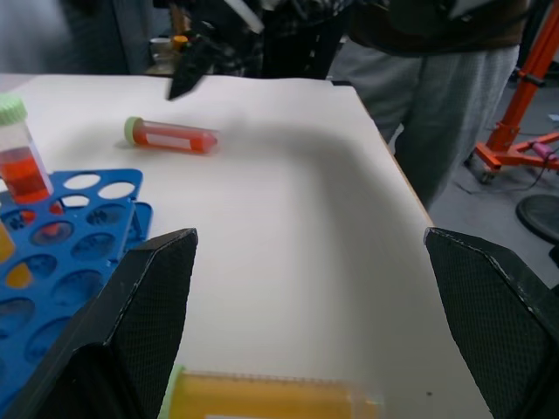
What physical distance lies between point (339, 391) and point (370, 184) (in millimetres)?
229

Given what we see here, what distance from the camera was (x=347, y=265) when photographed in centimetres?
27.3

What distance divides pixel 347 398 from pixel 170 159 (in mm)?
319

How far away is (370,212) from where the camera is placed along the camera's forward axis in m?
0.330

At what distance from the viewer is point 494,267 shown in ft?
0.234

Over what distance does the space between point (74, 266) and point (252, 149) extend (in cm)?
25.9

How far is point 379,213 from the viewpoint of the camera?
0.328 meters

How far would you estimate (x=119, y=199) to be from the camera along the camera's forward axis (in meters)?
0.267

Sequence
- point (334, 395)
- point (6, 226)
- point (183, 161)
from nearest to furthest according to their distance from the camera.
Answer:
point (334, 395) → point (6, 226) → point (183, 161)

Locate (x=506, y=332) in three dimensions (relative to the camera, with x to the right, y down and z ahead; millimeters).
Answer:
(44, 24, 67)

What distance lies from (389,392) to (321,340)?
49 millimetres

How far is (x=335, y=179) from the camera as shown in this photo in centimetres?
37.6

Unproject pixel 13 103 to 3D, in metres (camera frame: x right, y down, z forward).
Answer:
(-0.183, -0.074, 0.233)

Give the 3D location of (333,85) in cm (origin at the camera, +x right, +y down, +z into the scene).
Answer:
(10.7, -25.4, 69.6)

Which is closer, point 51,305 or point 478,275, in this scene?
point 478,275

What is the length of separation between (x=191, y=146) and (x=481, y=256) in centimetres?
38.3

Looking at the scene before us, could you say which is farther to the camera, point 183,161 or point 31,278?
point 183,161

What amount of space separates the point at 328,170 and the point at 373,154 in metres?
0.072

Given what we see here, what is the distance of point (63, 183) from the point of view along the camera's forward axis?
0.288m

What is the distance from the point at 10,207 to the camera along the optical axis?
260 millimetres

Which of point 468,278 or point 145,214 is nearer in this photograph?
point 468,278

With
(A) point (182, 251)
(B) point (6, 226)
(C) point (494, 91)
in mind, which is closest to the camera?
(A) point (182, 251)

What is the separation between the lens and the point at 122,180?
0.291m
